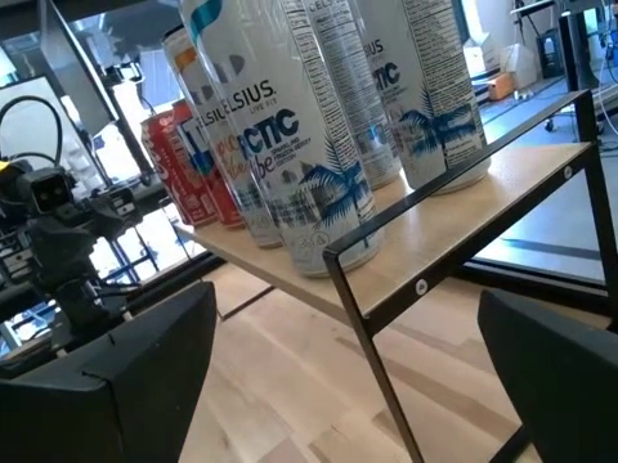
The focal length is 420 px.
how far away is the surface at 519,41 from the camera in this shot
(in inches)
193 in
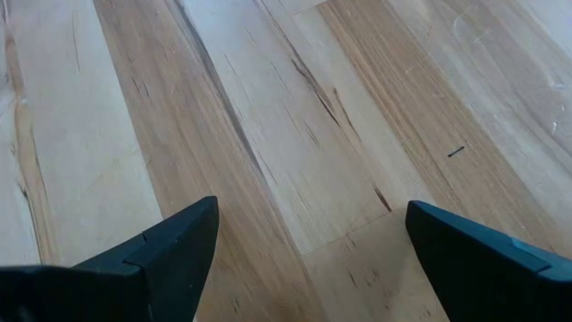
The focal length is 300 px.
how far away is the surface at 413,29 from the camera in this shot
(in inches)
5 in
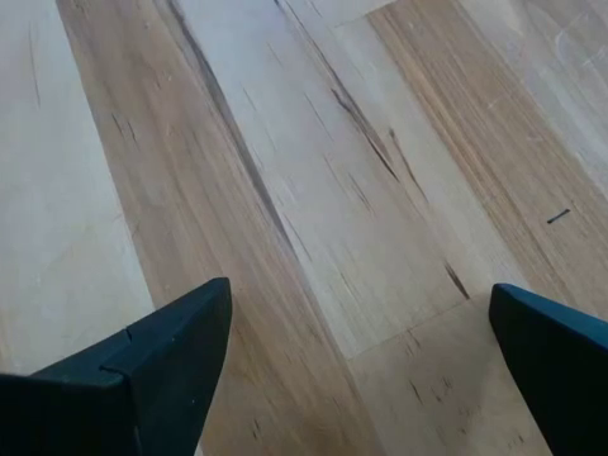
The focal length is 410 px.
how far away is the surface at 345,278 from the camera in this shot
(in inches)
5 in
